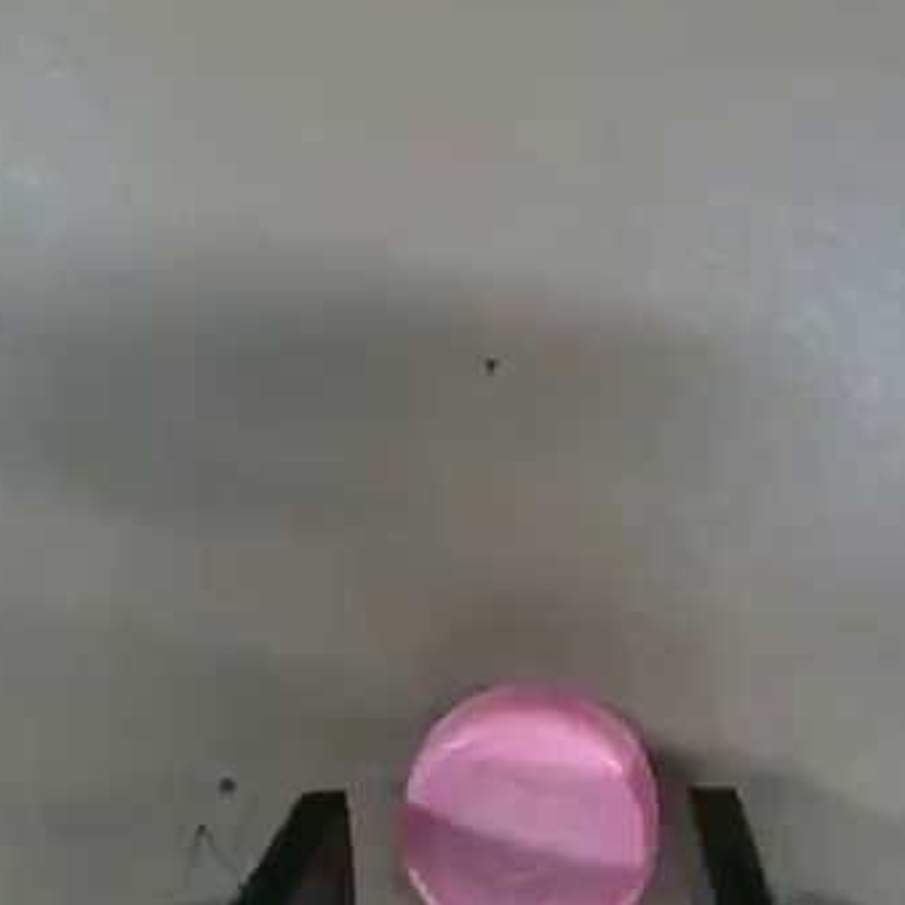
**Work out how far the gripper fingertips are from the pink cap located at (529, 815). Use cm.**
1.0

